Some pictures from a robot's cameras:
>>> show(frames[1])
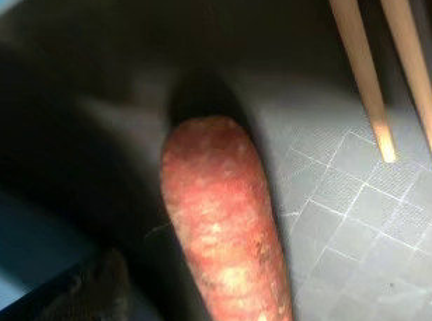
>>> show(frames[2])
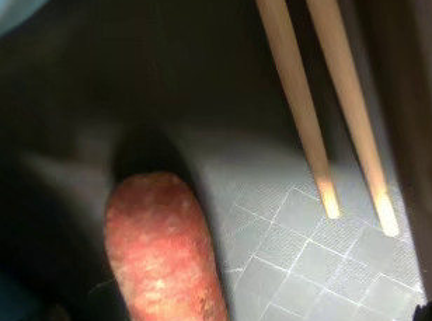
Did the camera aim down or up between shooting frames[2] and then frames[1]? down
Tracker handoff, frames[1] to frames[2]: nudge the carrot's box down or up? down
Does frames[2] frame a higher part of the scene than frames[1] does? yes
